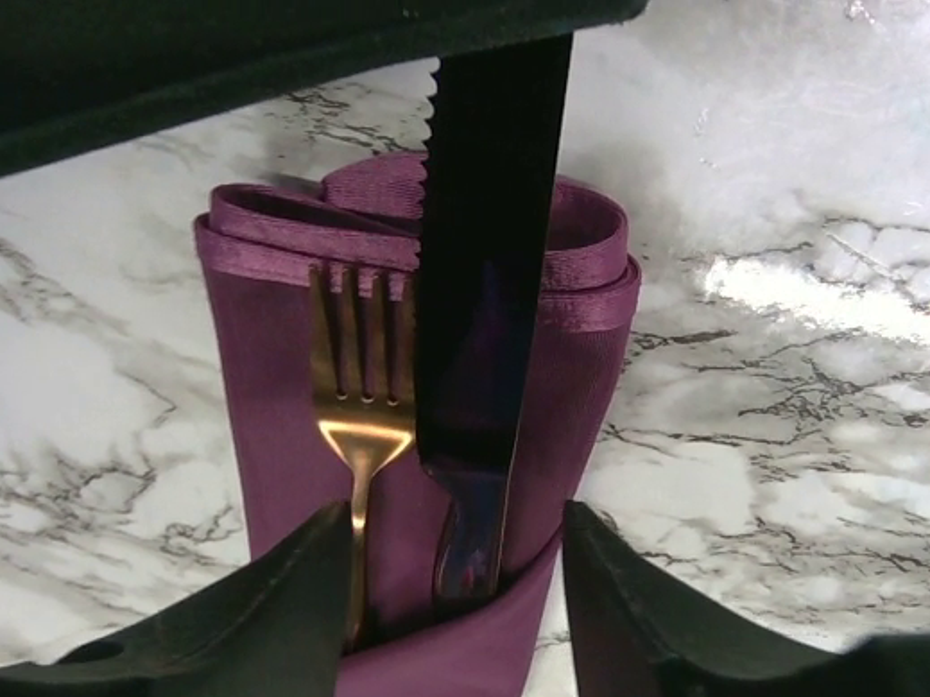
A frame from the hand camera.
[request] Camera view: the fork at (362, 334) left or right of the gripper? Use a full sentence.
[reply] The lateral correction needed for the fork at (362, 334) is to the left.
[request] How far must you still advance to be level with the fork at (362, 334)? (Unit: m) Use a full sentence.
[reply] The along-axis distance from the fingertips to the fork at (362, 334) works out to 0.029 meters.
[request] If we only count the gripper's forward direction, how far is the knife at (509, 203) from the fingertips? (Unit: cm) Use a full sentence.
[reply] Along the tool axis, the knife at (509, 203) sits beyond the tool tip by 1.3 centimeters.
